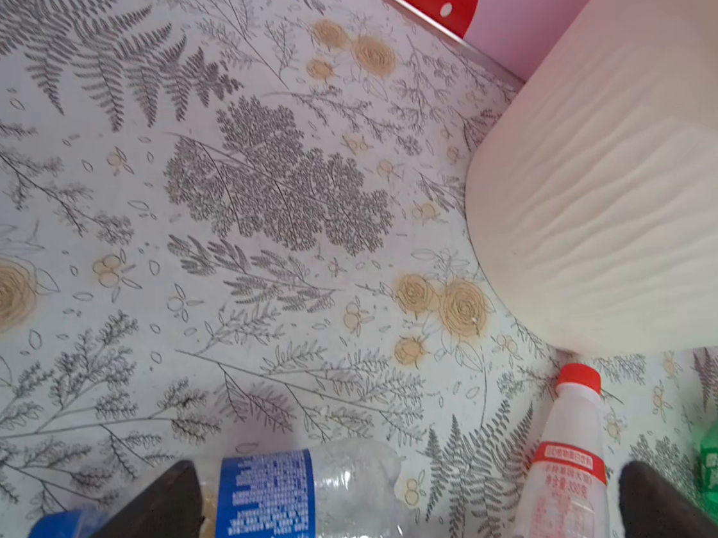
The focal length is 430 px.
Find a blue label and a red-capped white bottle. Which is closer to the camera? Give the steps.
Blue label: pixel (266, 498), depth ≈ 19.4 cm
Red-capped white bottle: pixel (561, 533), depth ≈ 24.9 cm
Depths: 19.4 < 24.9
Closer to the camera: blue label
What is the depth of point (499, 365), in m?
0.324
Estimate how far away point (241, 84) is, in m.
0.320
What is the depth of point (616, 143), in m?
0.215
